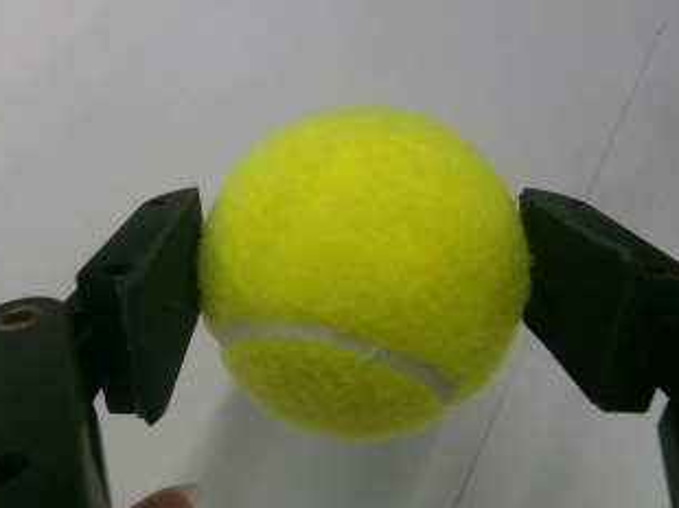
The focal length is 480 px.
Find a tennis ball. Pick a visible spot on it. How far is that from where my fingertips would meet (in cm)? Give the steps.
Where the fingertips would meet: at (349, 242), depth ≈ 10.8 cm
Tennis ball: at (364, 255), depth ≈ 6.6 cm
Ahead = object depth − fingertip depth = 6.6 − 10.8 = -4.2 cm
Right of the fingertips ≈ 0.0 cm
Down from the fingertips ≈ 0.4 cm
Straight-line distance = √(ahead² + right² + down²) = √((-4.2)² + 0.0² + 0.4²) = 4.2 cm
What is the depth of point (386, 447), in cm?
16.2
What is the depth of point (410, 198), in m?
0.07
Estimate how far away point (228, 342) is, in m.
0.08
